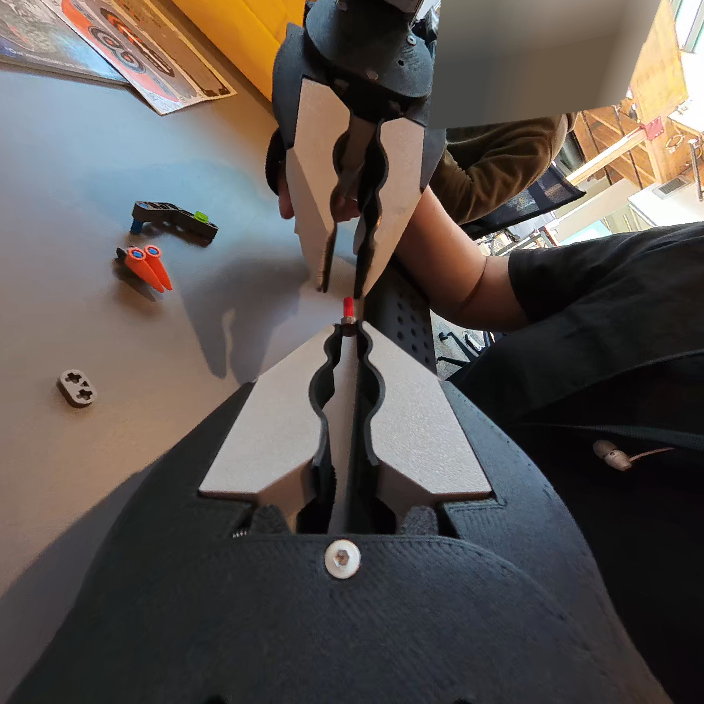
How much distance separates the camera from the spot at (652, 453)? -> Approx. 19 centimetres
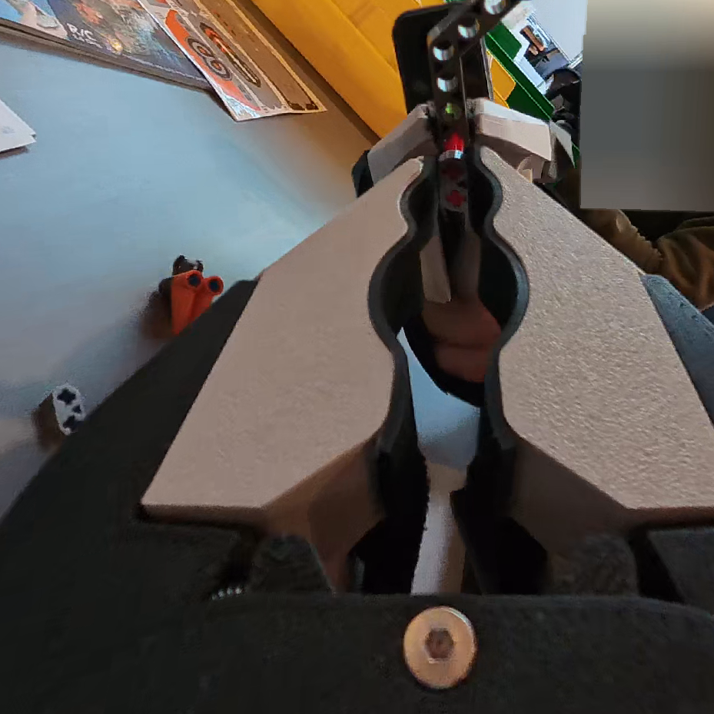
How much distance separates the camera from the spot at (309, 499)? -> Approx. 7 centimetres
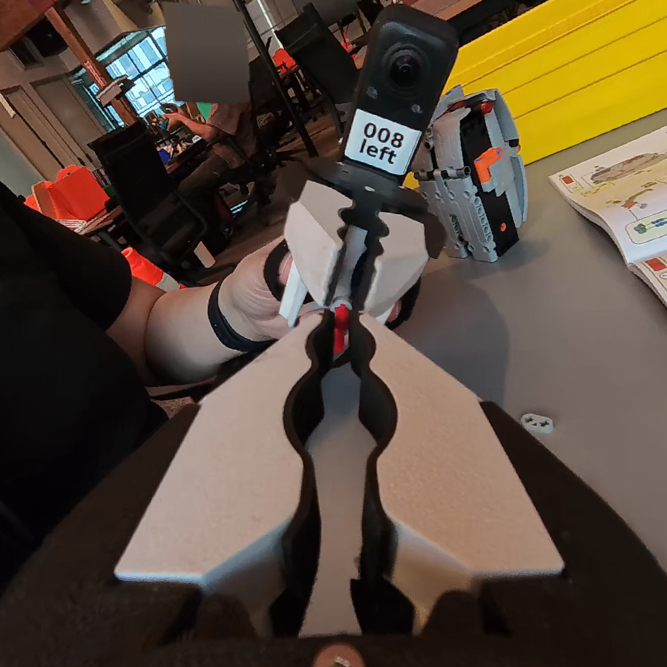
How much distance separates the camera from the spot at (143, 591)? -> Approx. 6 centimetres
